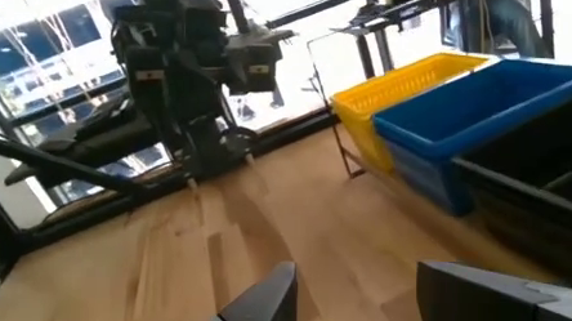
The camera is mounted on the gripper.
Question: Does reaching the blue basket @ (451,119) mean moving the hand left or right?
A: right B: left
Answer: A

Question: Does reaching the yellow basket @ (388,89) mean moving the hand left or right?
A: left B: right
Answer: B

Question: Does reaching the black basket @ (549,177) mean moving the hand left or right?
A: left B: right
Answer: B

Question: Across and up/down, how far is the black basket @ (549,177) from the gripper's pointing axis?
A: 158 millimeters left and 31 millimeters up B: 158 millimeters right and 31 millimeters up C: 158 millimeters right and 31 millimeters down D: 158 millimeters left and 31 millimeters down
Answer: C

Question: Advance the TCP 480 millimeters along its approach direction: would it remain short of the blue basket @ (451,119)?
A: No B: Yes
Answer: A

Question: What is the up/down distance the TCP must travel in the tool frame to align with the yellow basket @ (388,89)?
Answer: 12 millimeters up

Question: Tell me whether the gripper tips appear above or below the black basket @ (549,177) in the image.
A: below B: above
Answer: A

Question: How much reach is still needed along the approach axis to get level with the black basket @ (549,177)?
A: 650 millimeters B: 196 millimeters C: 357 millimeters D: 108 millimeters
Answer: B

